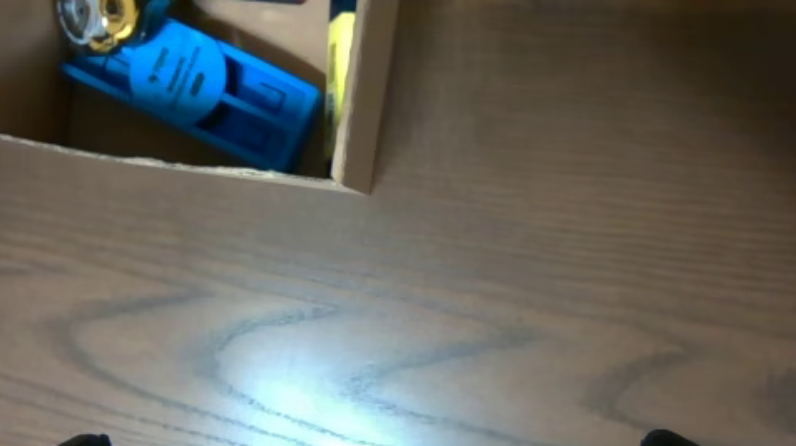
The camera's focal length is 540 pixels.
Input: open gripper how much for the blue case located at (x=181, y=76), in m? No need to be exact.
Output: Edge to edge, the blue case located at (x=181, y=76) spans 0.05 meters.
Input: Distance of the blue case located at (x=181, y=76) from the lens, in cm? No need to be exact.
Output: From the lens, the blue case located at (x=181, y=76) is about 29 centimeters away.
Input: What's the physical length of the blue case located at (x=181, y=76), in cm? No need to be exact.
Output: Tip to tip, the blue case located at (x=181, y=76) measures about 11 centimeters.
